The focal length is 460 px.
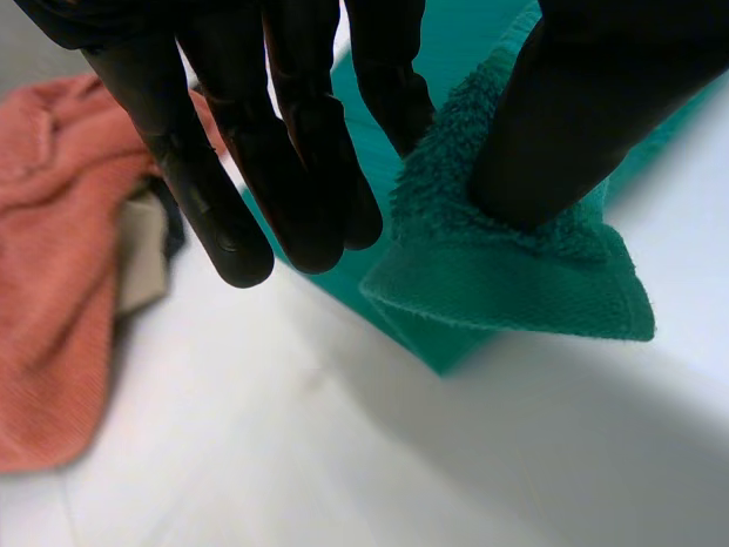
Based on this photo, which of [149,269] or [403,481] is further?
[149,269]

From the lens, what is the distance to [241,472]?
251 mm

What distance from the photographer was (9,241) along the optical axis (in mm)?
341

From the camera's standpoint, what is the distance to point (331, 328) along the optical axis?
0.853 ft

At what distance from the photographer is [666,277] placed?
197 millimetres

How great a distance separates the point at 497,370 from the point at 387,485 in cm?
7.4

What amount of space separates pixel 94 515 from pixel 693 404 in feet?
1.099

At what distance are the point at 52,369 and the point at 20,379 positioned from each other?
0.70 inches

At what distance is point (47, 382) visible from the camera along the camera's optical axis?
304 mm

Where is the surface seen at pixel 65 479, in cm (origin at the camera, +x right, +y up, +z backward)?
(-20.7, -14.2, -31.5)

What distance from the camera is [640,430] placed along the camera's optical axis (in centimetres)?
18.0

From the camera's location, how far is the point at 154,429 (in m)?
0.295

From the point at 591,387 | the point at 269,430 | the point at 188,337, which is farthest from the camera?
the point at 188,337

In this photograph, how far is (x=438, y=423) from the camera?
21.4 cm

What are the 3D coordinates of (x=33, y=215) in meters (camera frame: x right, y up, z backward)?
(-0.248, 0.043, -0.344)

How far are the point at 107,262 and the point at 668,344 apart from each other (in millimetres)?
346

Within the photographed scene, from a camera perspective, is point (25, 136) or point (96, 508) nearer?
point (96, 508)

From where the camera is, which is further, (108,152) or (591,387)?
(108,152)

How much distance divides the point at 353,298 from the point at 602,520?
0.152m

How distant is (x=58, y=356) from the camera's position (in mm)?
311

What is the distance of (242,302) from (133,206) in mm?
135

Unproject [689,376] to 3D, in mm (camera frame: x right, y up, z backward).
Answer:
(130, -41, -181)

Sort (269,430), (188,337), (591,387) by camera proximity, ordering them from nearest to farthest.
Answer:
(591,387)
(269,430)
(188,337)
